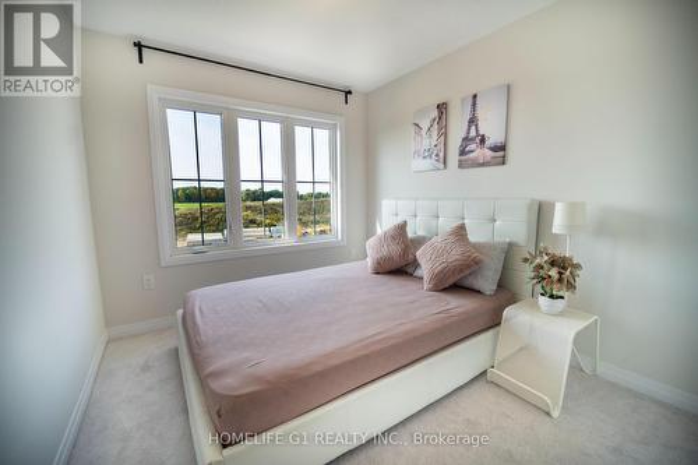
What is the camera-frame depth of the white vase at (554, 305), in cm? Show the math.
Edge pixels: (537, 303), (566, 306)
True size parallel to the image plane ≈ 18.6 cm
Size in the image = √((566 − 537)² + (306 − 303)²) = 29 px
Focal length ≈ 280 px
Depth = focal length × true size / size in the image = 280 × 18.6 / 29 = 179.6 cm
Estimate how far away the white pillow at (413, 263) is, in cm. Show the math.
Edge pixels: (422, 234), (404, 271)
True size parallel to the image plane ≈ 39.4 cm
Size in the image = √((422 − 404)² + (271 − 234)²) = 41 px
Depth = focal length × true size / size in the image = 280 × 39.4 / 41 = 269.1 cm
